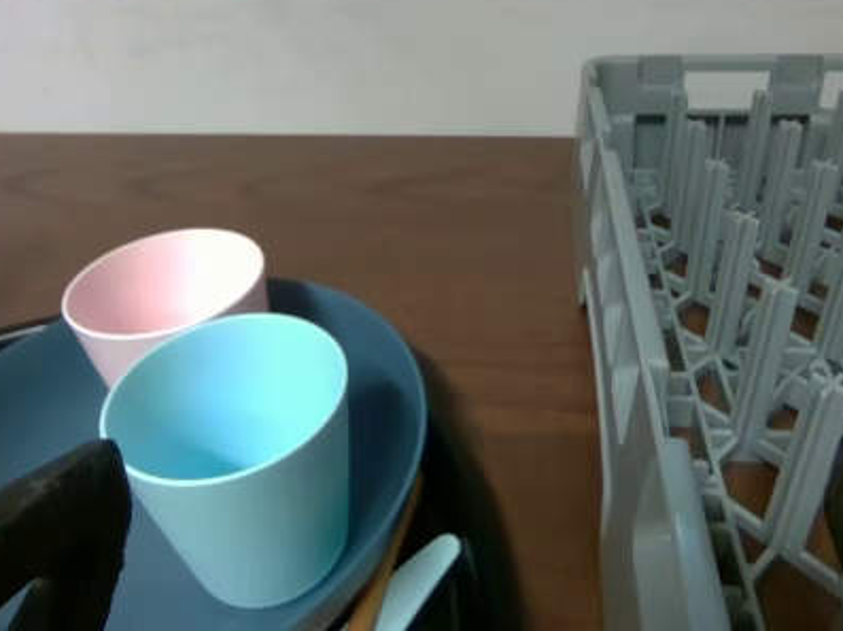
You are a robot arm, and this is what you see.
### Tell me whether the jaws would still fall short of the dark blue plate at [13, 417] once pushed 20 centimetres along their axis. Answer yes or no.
No

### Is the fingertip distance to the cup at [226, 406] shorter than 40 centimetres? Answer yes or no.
Yes

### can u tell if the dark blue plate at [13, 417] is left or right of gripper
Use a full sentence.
The lateral correction needed for the dark blue plate at [13, 417] is to the left.

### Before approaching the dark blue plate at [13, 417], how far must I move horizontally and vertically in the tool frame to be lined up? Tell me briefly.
It's 20.0 centimetres to the left and 11.7 centimetres down.

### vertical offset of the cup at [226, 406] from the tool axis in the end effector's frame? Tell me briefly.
Shift 8.9 centimetres down.

